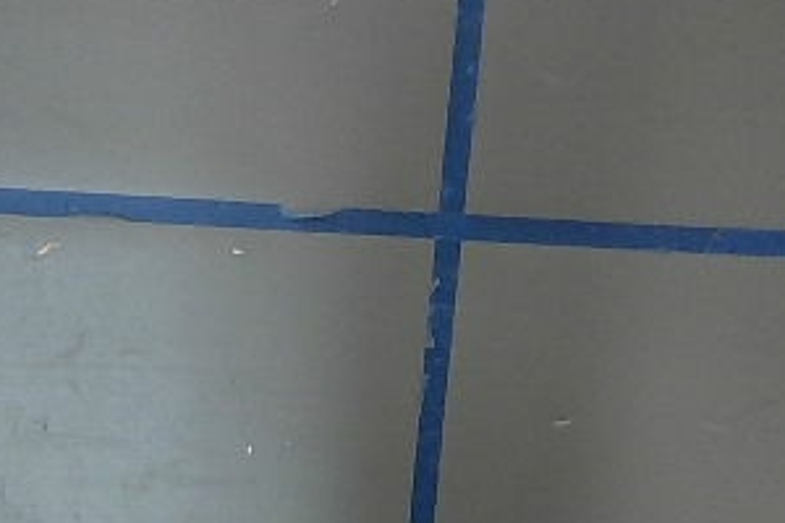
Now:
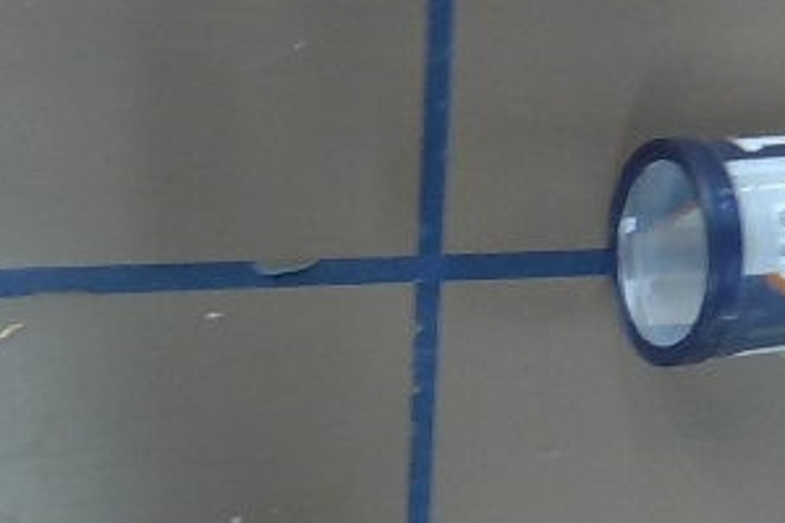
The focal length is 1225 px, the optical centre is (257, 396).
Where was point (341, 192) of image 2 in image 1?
[372, 141]
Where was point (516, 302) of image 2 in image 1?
[541, 264]
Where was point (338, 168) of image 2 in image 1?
[371, 118]
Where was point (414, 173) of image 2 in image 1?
[446, 129]
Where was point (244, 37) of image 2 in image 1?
out of view
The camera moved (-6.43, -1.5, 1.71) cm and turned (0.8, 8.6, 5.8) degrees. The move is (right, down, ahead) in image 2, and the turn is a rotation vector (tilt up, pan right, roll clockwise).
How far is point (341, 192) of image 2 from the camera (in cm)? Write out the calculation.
Same point in image 1: (372, 141)
Lens distortion: small
Corrected for the turn = (372, 141) rotated by (-0.8, -8.6, -5.8) degrees = (163, 158)
Parallax in x = 163 − 341 = -178 px
Pixels from centre = 163 − 257 = -94 px
Depth = (focal length × move right − pixels from centre × move ahead) ÷ parallax = (1225 × (-6.43) − (-94) × 1.71) ÷ (-178) = (-7876.75 − (-160.74)) ÷ (-178) = -7716.01 ÷ (-178) = 43.3 cm
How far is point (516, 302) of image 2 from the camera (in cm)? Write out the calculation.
Same point in image 1: (541, 264)
Lens distortion: small
Corrected for the turn = (541, 264) rotated by (-0.8, -8.6, -5.8) degrees = (339, 266)
Parallax in x = 339 − 516 = -177 px
Pixels from centre = 339 − 257 = 82 px
Depth = (focal length × move right − pixels from centre × move ahead) ÷ parallax = (1225 × (-6.43) − 82 × 1.71) ÷ (-177) = (-7876.75 − 140.22) ÷ (-177) = -8016.97 ÷ (-177) = 45.3 cm
